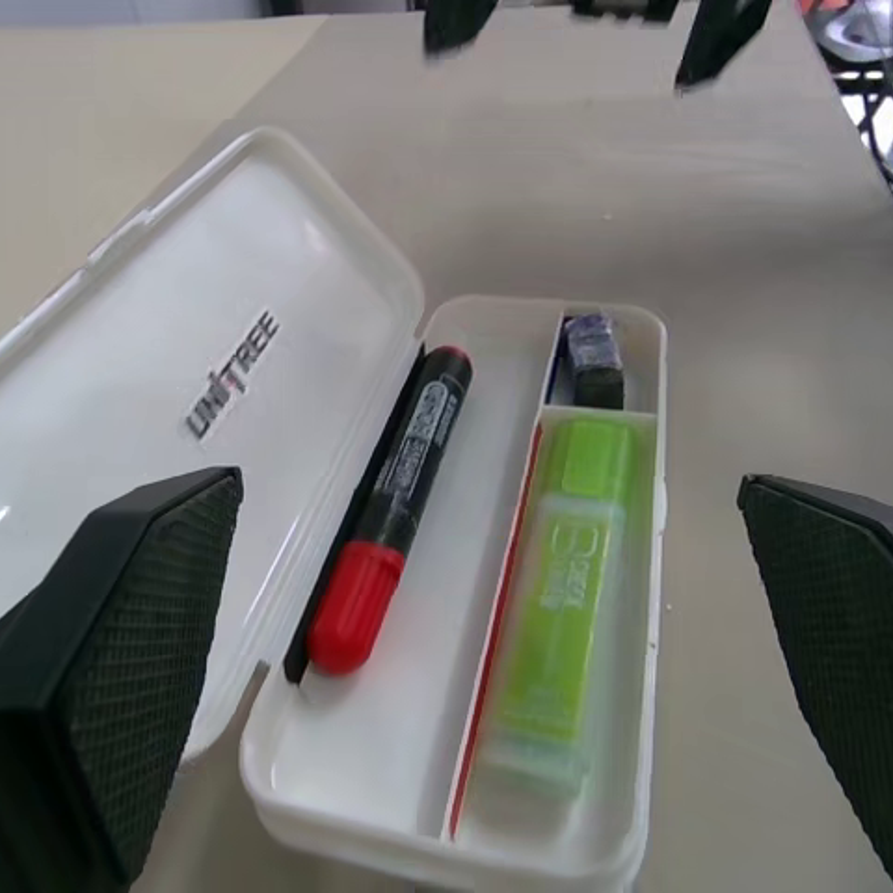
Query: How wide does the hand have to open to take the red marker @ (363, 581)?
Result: roughly 15 mm
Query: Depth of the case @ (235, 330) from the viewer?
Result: The camera is 212 mm from the case @ (235, 330).
